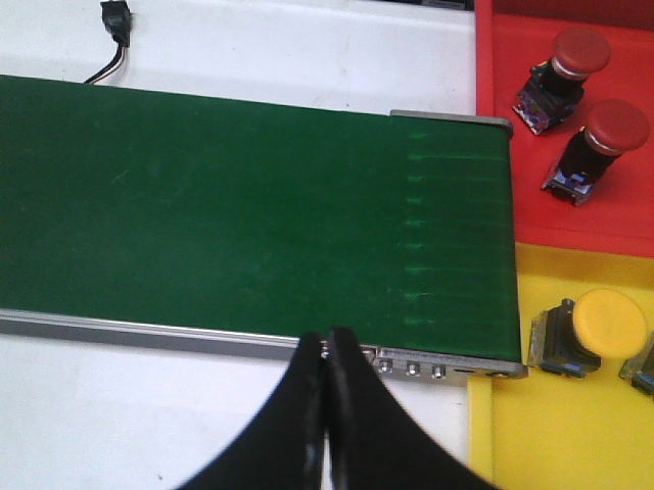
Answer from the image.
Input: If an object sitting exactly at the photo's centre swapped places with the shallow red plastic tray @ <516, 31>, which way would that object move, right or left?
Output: right
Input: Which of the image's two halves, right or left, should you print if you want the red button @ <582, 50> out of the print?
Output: left
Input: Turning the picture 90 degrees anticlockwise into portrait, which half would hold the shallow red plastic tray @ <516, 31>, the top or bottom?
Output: top
